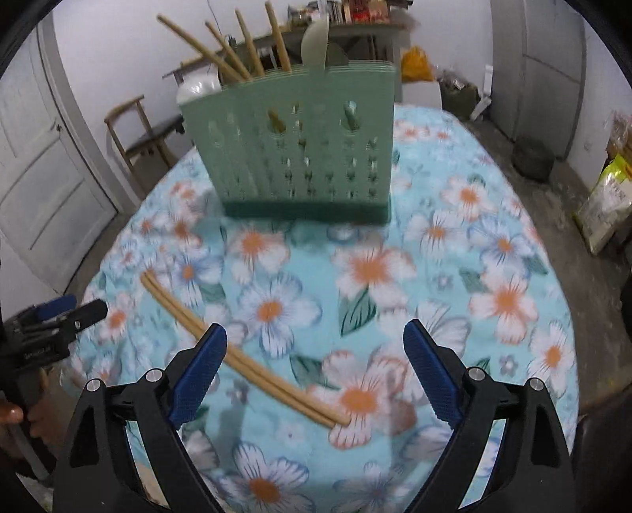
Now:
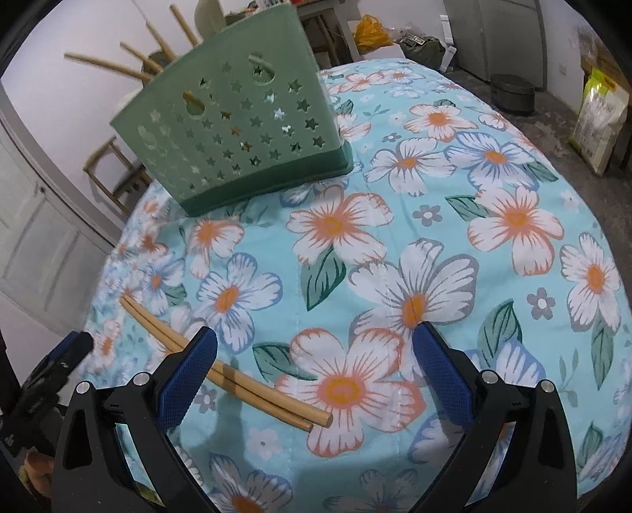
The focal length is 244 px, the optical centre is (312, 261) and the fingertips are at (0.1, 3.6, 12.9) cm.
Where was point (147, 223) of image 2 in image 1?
[182, 209]
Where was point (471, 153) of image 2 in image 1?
[487, 237]
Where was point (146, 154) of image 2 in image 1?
[209, 148]
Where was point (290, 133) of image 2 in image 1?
[352, 180]
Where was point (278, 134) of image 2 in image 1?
[342, 177]
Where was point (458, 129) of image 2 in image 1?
[482, 211]
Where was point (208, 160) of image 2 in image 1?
[268, 175]
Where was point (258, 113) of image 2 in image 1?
[332, 154]
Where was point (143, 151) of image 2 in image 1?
[207, 145]
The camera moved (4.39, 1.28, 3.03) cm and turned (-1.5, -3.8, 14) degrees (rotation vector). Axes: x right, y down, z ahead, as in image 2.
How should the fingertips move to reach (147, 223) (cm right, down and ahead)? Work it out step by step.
Same point in image 1: (182, 209)
Lens distortion: too large to triangulate
Depth: about 23.9 cm
Right of the camera: about -19.7 cm
Down from the camera: about -4.5 cm
From the fingertips = (right, down, depth) - fingertips = (-19.7, -4.5, 23.9) - (0.1, 3.6, 12.9) = (-19.8, -8.1, 11.0) cm
Between the fingers? no
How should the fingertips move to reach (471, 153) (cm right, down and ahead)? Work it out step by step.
Same point in image 1: (487, 237)
Lens distortion: too large to triangulate
Depth: about 13.9 cm
Right of the camera: about 11.7 cm
Down from the camera: about -8.0 cm
From the fingertips = (right, down, depth) - fingertips = (11.7, -8.0, 13.9) - (0.1, 3.6, 12.9) = (11.6, -11.6, 1.0) cm
Between the fingers? no
